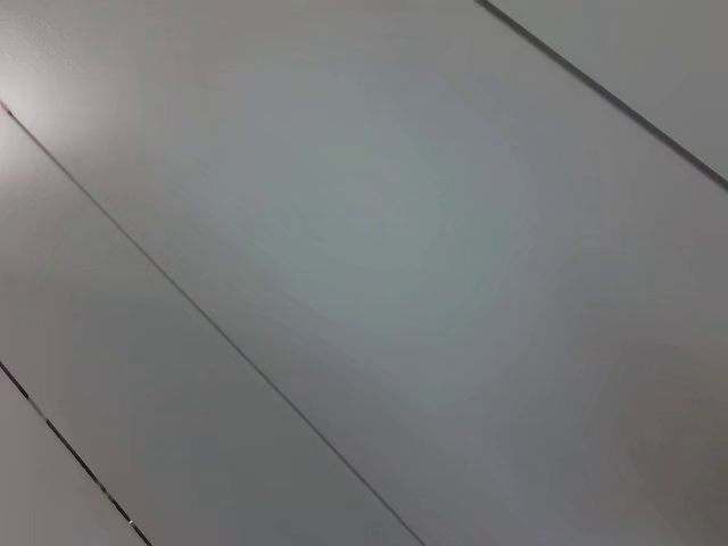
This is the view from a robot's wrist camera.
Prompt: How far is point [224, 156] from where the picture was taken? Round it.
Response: The camera is separated from point [224, 156] by 64 centimeters.

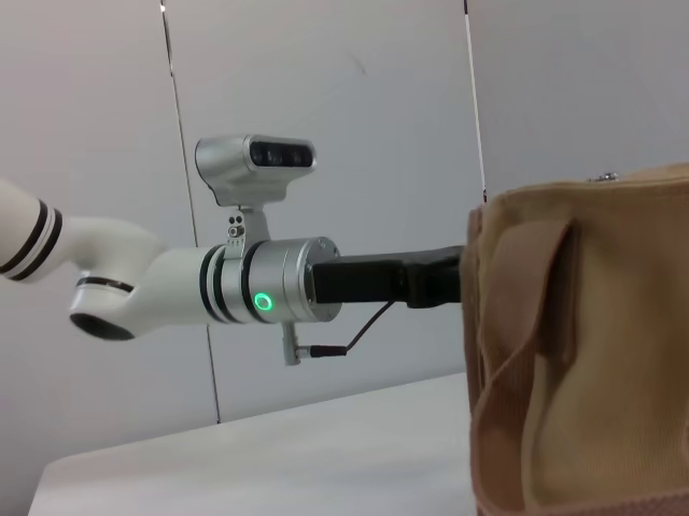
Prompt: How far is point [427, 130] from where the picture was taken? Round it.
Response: The camera is separated from point [427, 130] by 87 centimeters.

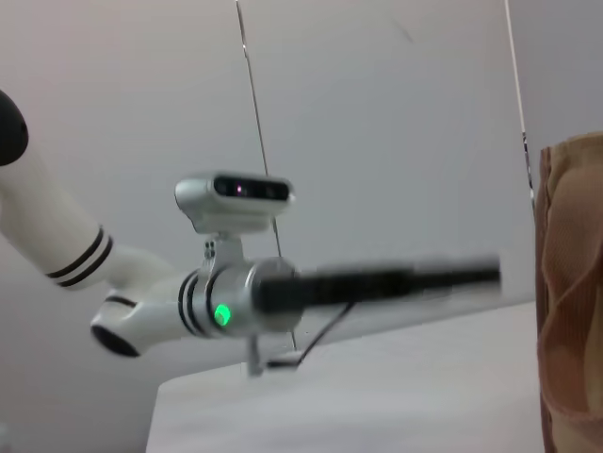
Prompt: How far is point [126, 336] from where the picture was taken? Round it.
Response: The camera is separated from point [126, 336] by 49 centimeters.

